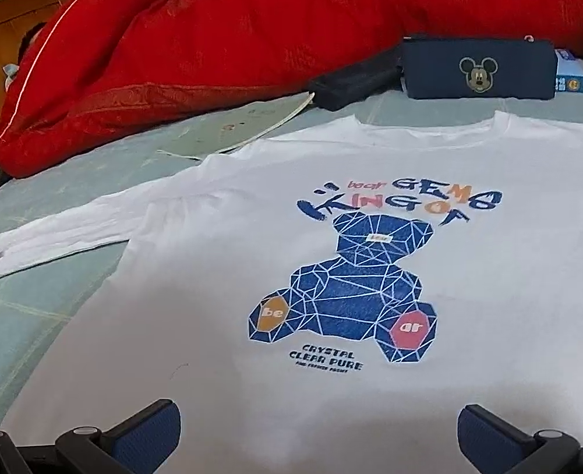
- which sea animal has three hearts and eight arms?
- An octopus has three hearts and eight arms.
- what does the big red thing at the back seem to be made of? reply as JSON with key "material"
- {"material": "fabric"}
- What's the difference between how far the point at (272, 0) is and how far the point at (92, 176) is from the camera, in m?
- 0.101 metres.
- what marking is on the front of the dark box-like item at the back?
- a Mickey Mouse head emblem
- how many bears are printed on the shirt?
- There is one bear printed on the shirt.
